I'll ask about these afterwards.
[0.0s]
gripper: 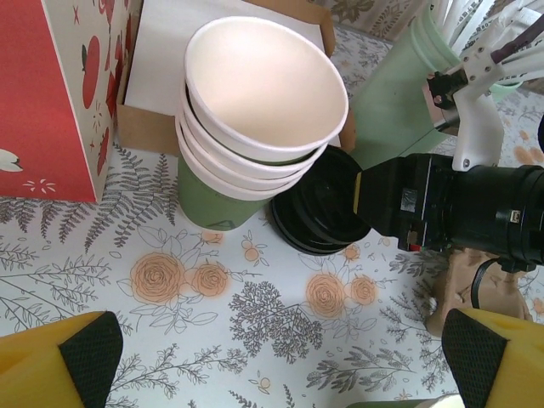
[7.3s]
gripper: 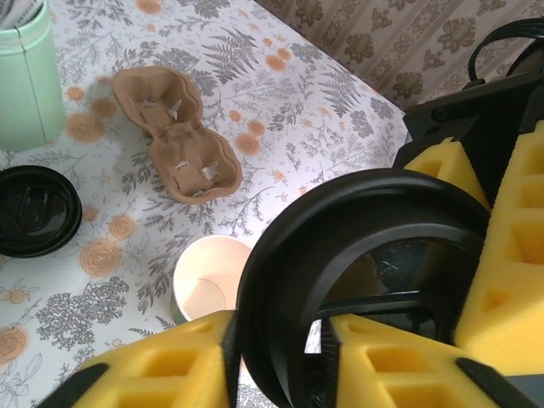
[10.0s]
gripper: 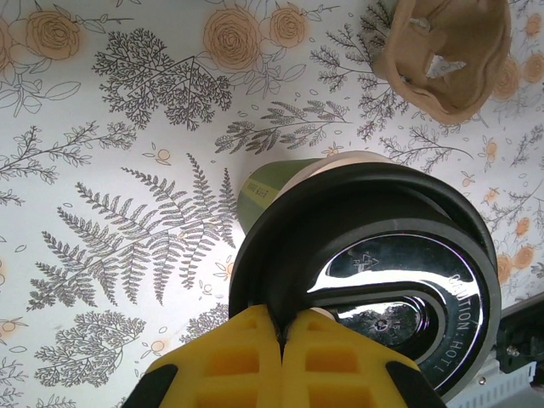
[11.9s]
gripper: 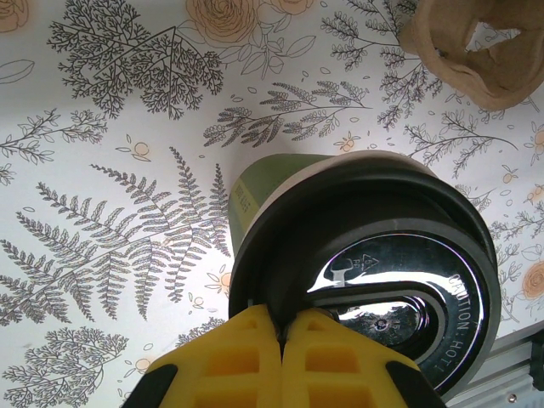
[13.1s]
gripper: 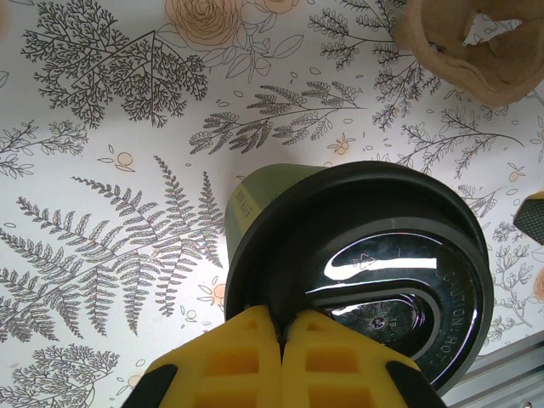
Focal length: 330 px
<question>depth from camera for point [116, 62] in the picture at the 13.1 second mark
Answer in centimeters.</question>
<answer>16.8</answer>
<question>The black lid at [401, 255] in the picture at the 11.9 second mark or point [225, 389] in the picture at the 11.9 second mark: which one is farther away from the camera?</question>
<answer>black lid at [401, 255] in the picture at the 11.9 second mark</answer>
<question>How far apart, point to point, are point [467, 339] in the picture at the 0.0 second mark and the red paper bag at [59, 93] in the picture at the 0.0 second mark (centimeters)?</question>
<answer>19.1</answer>
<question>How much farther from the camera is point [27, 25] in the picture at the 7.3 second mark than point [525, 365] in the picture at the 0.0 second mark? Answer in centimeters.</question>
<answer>21.0</answer>
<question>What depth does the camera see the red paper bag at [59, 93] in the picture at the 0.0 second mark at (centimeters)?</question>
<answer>15.8</answer>
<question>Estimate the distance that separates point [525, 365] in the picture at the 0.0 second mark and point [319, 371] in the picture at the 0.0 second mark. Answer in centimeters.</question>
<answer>23.4</answer>
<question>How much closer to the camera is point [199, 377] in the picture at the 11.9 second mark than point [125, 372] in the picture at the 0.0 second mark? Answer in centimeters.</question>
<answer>16.6</answer>
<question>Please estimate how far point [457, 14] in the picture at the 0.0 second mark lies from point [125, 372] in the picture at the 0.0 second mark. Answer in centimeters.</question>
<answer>39.5</answer>
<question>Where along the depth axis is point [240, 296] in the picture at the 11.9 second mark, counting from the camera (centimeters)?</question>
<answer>9.6</answer>
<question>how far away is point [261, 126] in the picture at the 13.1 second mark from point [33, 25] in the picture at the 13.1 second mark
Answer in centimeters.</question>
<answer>12.0</answer>
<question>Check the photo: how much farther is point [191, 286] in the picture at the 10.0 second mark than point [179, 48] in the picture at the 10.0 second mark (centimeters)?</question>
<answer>3.5</answer>
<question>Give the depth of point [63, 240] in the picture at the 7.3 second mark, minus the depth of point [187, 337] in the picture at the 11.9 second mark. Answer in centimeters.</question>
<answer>9.4</answer>
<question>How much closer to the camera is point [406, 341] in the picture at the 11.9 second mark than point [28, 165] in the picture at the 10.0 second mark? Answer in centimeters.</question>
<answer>9.5</answer>
